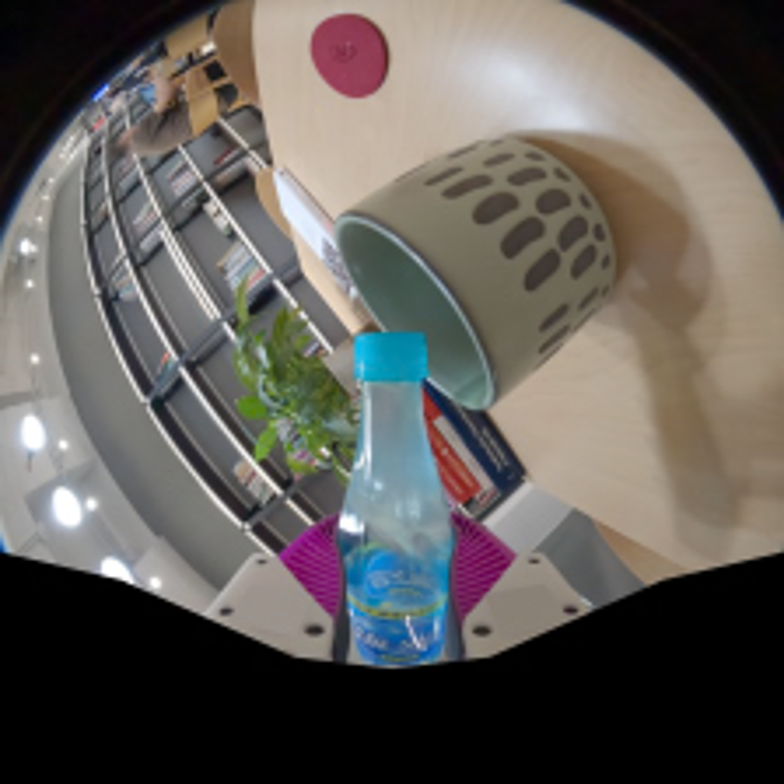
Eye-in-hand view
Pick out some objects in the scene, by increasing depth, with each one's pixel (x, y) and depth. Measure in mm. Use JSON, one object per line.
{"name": "green ceramic pot", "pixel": [498, 253], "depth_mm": 74}
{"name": "book", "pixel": [299, 208], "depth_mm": 395}
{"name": "book", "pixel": [495, 456], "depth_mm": 428}
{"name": "book", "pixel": [470, 488], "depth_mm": 442}
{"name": "metal shelf", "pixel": [173, 344], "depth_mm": 1618}

